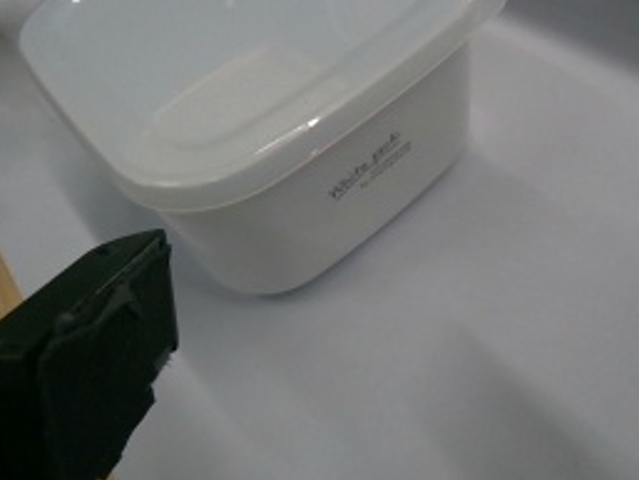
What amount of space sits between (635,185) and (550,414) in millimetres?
81

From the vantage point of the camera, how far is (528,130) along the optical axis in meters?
0.189

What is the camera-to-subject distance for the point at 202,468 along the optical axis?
154 millimetres

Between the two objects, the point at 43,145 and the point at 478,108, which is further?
the point at 43,145

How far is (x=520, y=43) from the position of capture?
21.4 cm

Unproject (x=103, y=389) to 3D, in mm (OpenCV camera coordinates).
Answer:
(-27, 19, 71)

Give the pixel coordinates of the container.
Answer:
(272, 110)

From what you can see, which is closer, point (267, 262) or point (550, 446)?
point (550, 446)

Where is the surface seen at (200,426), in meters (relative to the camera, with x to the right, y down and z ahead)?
(-0.034, 0.053, 0.160)

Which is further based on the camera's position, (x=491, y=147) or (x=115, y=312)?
(x=491, y=147)

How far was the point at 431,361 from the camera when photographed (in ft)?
0.502

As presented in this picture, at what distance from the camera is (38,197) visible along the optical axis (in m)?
0.232

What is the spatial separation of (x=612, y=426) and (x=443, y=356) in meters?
0.046

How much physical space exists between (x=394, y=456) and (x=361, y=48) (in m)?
0.105

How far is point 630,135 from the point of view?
0.581ft

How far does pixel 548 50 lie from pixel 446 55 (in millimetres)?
101

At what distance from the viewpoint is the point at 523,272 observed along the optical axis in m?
0.160

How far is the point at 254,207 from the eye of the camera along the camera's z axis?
137 mm
